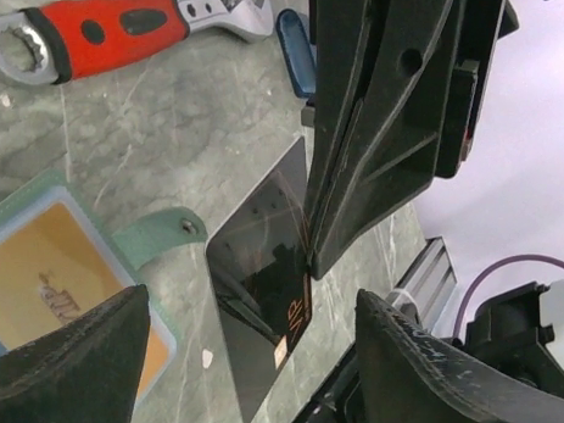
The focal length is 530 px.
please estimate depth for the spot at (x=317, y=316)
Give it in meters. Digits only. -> 0.388
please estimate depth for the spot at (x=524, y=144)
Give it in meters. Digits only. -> 0.625
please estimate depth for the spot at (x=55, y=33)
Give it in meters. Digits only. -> 0.236
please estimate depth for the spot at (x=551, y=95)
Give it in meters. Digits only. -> 0.597
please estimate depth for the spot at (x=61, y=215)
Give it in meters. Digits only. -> 0.210
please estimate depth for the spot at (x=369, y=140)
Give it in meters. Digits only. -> 0.186
